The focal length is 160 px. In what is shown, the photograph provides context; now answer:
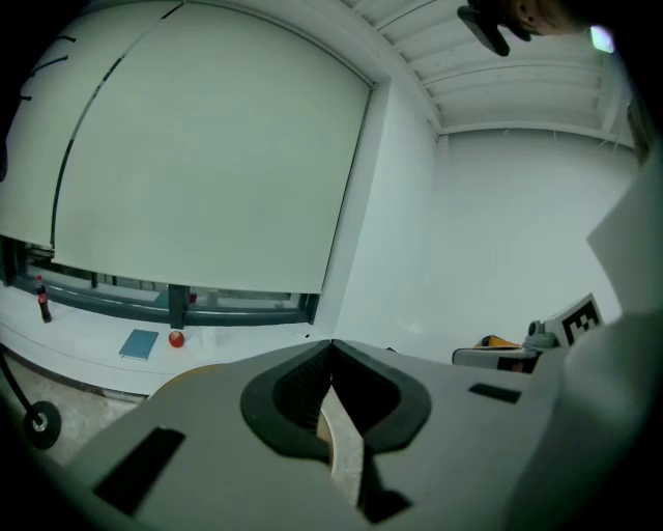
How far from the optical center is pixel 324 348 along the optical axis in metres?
0.098

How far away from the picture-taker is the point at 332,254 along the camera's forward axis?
1.115 meters

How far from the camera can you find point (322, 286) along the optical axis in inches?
44.52

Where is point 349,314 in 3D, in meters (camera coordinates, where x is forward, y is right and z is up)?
(1.046, 0.115, -0.344)

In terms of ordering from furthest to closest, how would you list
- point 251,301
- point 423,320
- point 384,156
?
1. point 423,320
2. point 251,301
3. point 384,156

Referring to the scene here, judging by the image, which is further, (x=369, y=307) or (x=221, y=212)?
(x=369, y=307)

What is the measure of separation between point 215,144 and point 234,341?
103.7 cm

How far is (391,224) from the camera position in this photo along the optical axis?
1104mm

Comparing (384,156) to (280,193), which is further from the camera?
(384,156)

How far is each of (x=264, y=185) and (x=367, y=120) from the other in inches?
39.42

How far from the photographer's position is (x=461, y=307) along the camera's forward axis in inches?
48.65

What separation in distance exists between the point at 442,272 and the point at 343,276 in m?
1.126

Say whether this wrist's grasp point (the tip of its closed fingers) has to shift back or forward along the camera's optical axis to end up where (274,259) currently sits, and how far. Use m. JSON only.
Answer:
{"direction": "forward", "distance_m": 0.752}

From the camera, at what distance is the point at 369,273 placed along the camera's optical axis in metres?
1.069

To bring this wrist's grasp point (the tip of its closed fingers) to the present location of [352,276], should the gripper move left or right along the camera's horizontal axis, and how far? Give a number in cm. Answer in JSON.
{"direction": "right", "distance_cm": 11.8}

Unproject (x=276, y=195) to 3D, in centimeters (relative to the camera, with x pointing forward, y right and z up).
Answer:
(78.7, -31.0, 38.0)

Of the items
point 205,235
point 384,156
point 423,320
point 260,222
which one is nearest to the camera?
point 205,235

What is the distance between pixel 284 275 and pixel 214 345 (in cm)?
54.9

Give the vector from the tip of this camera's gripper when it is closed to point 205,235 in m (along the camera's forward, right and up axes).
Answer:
(0.515, -0.619, 0.193)

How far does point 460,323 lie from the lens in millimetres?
1220

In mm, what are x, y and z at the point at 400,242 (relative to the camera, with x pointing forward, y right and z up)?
(1228, 557, 188)

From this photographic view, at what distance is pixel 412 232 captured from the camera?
52.41 inches

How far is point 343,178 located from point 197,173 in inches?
34.45

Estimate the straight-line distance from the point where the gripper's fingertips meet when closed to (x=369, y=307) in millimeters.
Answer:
1122

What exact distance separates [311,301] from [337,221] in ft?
2.130

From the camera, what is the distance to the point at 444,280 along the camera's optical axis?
138.4cm

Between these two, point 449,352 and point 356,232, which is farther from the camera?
point 449,352
